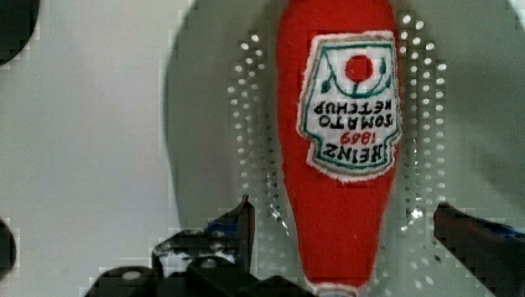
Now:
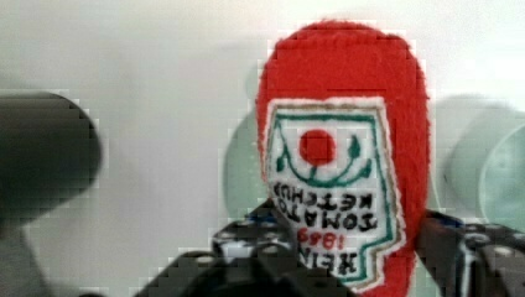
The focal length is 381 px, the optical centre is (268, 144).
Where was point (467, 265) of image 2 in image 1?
on the gripper
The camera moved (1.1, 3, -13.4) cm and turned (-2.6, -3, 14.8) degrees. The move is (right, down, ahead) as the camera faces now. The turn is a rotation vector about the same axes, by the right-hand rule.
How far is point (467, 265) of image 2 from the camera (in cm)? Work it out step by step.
In image 1: it moves with the camera, so can't triangulate
Estimated depth ≈ 11.7 cm
